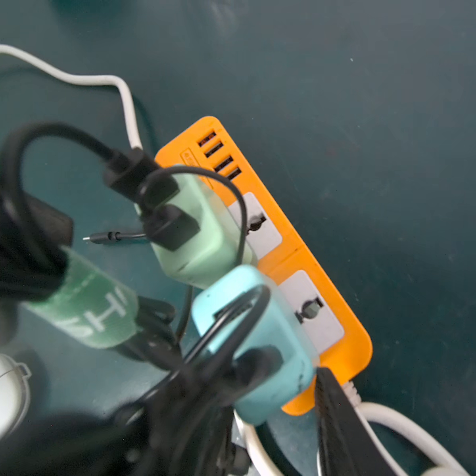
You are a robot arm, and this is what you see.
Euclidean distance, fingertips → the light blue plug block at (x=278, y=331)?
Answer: 0.8 in
